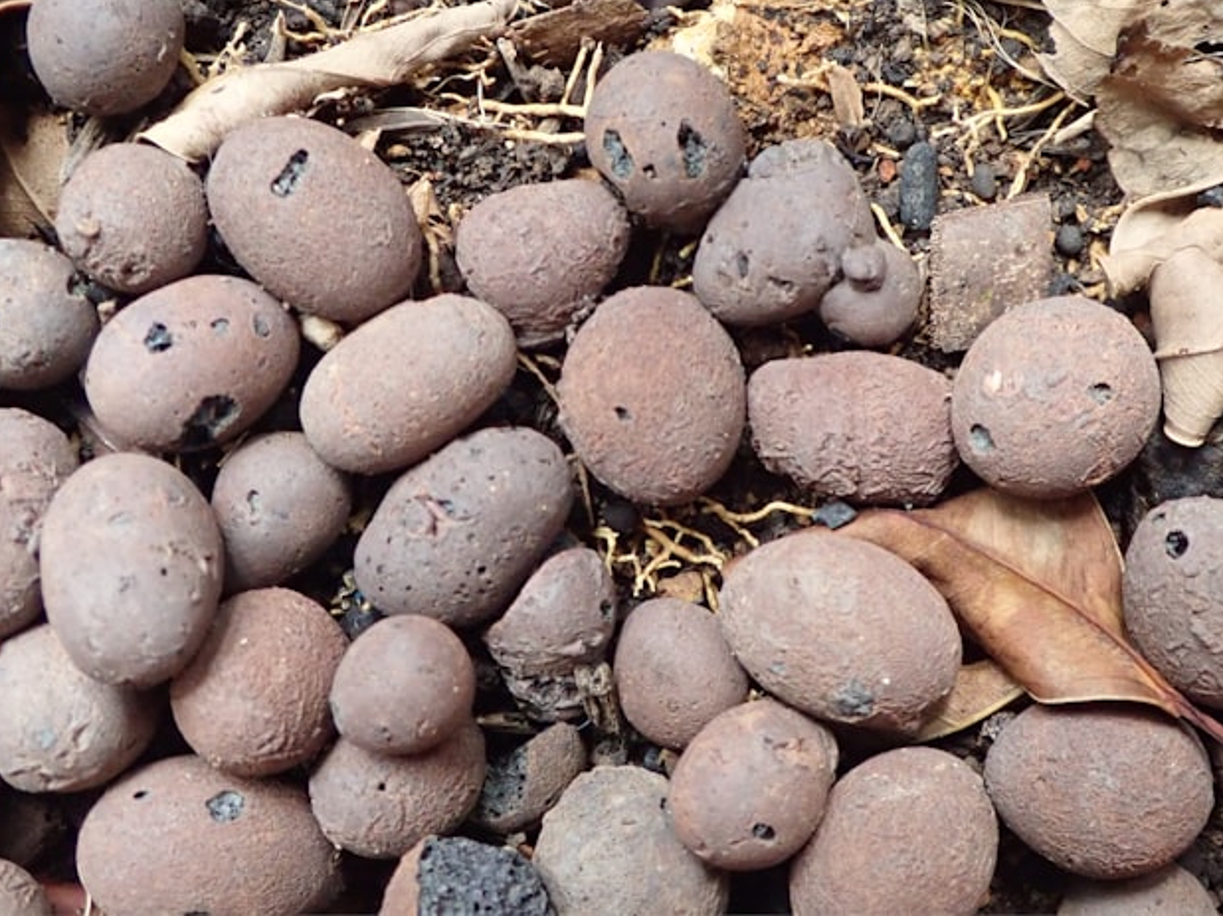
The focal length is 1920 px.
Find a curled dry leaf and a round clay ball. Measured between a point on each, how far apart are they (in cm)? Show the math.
Curled dry leaf: at (1039, 596), depth ≈ 14.1 cm
Round clay ball: at (840, 630), depth ≈ 13.5 cm
Offset in the image plane ≈ 1.5 cm
Depth offset = 14.1 − 13.5 = 0.6 cm
Straight-line distance = √(offset in the image plane² + depth offset²) = √(1.5² + 0.6²) = 1.6 cm
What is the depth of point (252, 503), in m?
0.139
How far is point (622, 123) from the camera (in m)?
0.140
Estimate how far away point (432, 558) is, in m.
0.136
